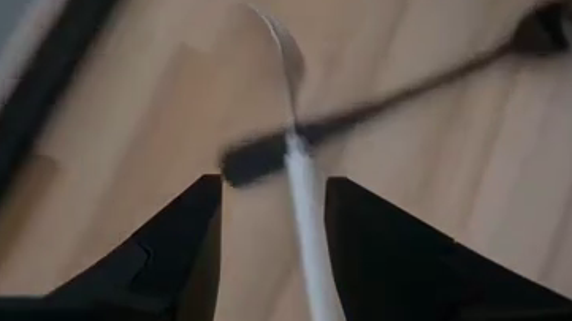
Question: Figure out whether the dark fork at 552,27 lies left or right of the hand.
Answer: The side of the gripper that the dark fork at 552,27 is on is the right.

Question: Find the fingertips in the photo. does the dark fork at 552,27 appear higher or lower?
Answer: The dark fork at 552,27 is higher in the photo.

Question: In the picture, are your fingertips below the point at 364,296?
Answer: No.

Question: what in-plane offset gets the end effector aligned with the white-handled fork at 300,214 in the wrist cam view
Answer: The gripper is lined up with the white-handled fork at 300,214 once it moves 0.016 m right and 0.055 m down.

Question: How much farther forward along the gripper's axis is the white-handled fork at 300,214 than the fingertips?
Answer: The fingertips would draw level with the white-handled fork at 300,214 after a forward move of 0.089 m.

